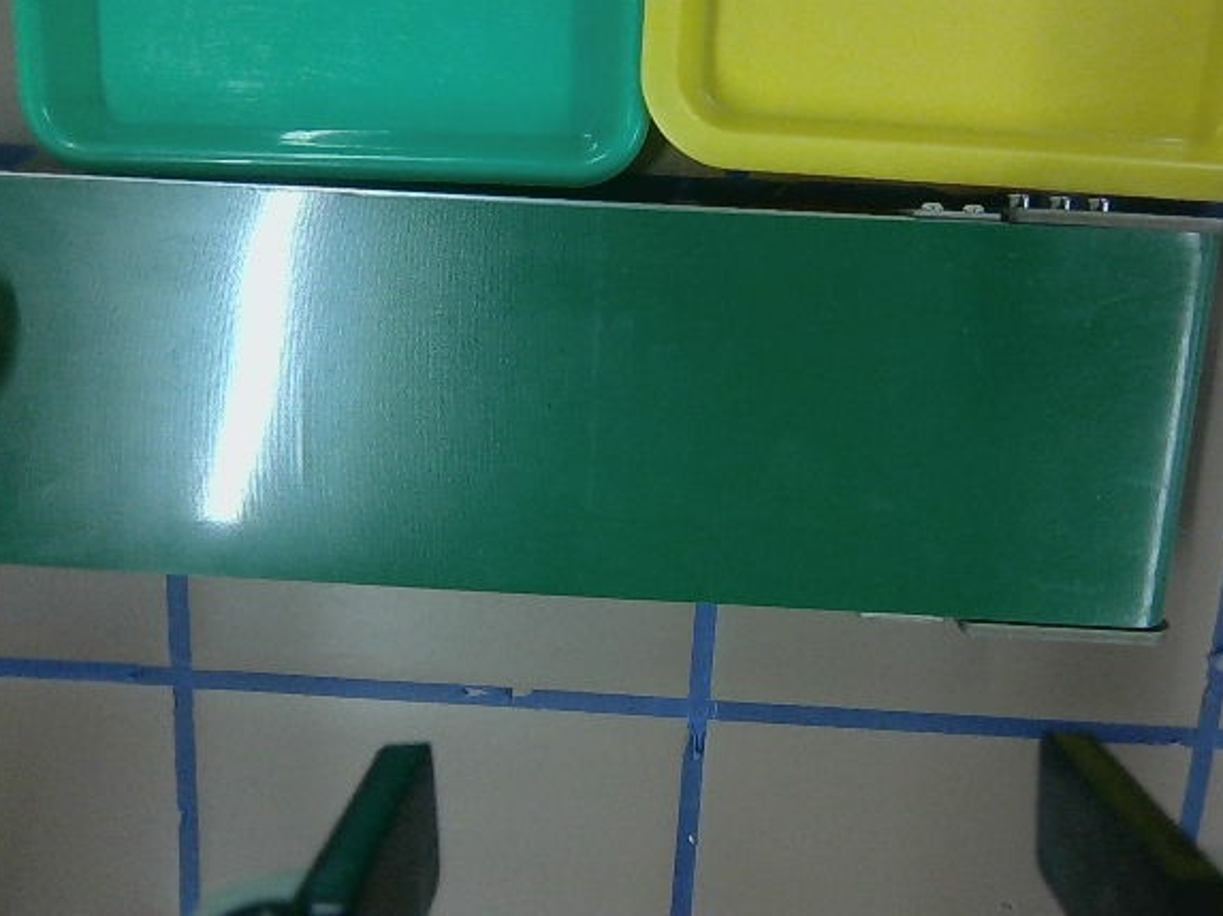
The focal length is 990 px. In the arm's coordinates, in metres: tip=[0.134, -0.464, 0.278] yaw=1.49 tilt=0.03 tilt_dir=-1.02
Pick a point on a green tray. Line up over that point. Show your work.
Green tray: pixel (423, 35)
Where the gripper would land: (706, 481)
Offset right in the image ≈ -0.113 m
Offset up in the image ≈ 0.178 m
Image right, in the arm's axes = (cos(yaw), sin(yaw)) = (cos(1.49), sin(1.49)) = (0.081, 0.997)
Image up, in the arm's axes = (-sin(yaw), cos(yaw)) = (-0.997, 0.081)
Move = offset right × image right + offset up × image up = -0.113 × (0.081, 0.997) + 0.178 × (-0.997, 0.081) = (-0.187, -0.098) m
New position = tip + move = (0.134, -0.464) + (-0.187, -0.098) = (-0.053, -0.562) m
Distance to move = √((-0.187)² + (-0.098)²) = 0.211 m
Lined up already (within 0.02 m)? 0.211 ≥ 0.02, so no
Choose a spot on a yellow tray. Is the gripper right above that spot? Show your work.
Yellow tray: pixel (1110, 41)
Where the gripper would land: (706, 481)
Offset right in the image ≈ 0.168 m
Offset up in the image ≈ 0.168 m
Image right, in the arm's axes = (cos(yaw), sin(yaw)) = (cos(1.49), sin(1.49)) = (0.081, 0.997)
Image up, in the arm's axes = (-sin(yaw), cos(yaw)) = (-0.997, 0.081)
Move = offset right × image right + offset up × image up = 0.168 × (0.081, 0.997) + 0.168 × (-0.997, 0.081) = (-0.154, 0.181) m
New position = tip + move = (0.134, -0.464) + (-0.154, 0.181) = (-0.020, -0.283) m
Distance to move = √((-0.154)² + 0.181²) = 0.238 m
Lined up (within 0.02 m)? 0.238 ≥ 0.02, so no
